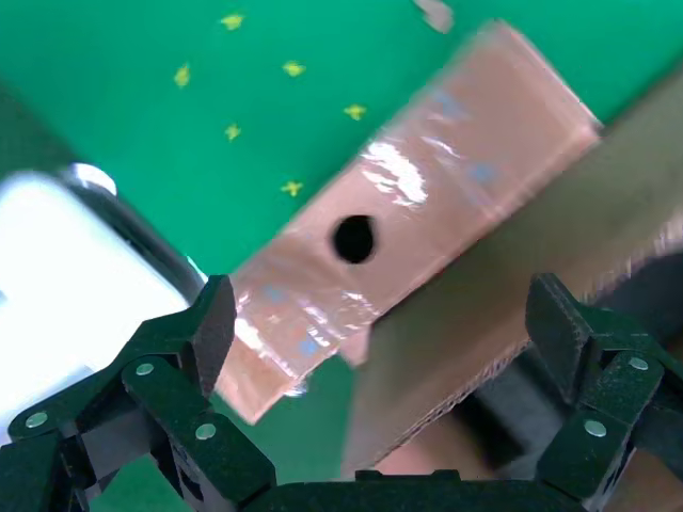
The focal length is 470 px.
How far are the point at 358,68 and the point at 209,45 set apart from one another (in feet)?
0.434

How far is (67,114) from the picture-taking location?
0.451 m

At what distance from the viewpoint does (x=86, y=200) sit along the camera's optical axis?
46.7cm

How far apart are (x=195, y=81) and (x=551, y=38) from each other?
0.993 ft

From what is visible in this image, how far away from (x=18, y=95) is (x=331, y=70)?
30.7 cm

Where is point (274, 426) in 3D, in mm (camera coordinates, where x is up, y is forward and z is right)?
(-196, 533, -76)

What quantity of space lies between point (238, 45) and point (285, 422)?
39.4 cm

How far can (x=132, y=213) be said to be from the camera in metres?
0.472

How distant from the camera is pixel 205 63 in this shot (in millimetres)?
414

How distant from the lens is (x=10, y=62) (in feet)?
1.458

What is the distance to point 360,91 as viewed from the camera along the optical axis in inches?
15.80

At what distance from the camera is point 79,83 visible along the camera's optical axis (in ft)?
1.441

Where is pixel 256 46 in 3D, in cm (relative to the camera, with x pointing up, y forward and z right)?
(18.1, 40.3, -7.3)

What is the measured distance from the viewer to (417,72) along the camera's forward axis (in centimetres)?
38.9

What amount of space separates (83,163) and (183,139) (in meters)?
0.110

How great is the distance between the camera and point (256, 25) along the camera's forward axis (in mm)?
397

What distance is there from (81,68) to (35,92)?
0.056m

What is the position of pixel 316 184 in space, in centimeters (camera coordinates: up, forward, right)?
(6.7, 43.3, -2.3)
